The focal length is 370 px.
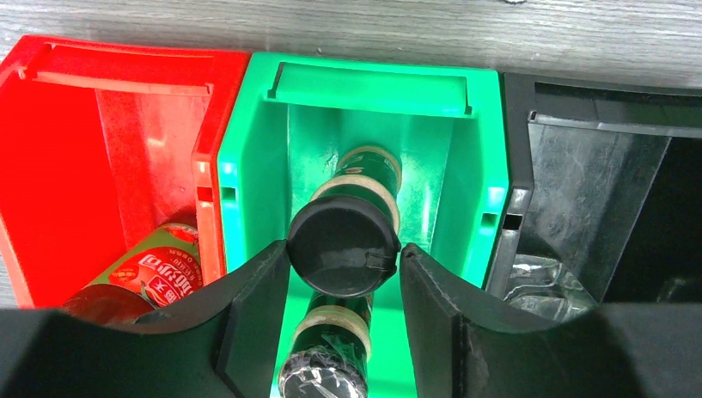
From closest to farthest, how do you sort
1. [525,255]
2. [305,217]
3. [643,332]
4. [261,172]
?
[643,332] → [305,217] → [261,172] → [525,255]

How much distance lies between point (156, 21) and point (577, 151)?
254 mm

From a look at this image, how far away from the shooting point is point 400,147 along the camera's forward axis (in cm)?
22.5

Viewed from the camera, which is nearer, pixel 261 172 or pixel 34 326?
pixel 34 326

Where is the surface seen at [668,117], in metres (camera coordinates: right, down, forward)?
(0.145, -0.037, 0.169)

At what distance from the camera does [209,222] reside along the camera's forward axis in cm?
16.6

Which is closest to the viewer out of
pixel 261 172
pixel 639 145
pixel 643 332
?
pixel 643 332

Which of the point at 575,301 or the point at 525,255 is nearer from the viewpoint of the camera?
the point at 575,301

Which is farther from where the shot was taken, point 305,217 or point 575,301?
point 575,301

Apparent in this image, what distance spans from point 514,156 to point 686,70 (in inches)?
5.04

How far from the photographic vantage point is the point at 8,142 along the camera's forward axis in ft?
0.585

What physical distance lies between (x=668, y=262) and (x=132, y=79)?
0.297m

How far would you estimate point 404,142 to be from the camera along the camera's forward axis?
8.81 inches

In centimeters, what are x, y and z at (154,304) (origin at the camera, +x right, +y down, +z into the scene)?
(-9.8, 5.3, 18.4)

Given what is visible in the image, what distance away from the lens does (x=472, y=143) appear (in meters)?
0.173

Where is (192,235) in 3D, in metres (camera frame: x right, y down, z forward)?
(-0.099, 0.023, 0.232)

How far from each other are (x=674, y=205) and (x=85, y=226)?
1.136 feet

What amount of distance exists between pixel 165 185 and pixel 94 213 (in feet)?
0.151

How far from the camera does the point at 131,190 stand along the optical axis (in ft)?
0.831

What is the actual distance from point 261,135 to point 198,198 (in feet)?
0.140

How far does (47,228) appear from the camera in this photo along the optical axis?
203mm

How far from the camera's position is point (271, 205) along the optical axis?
0.681 feet

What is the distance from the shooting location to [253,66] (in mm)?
180
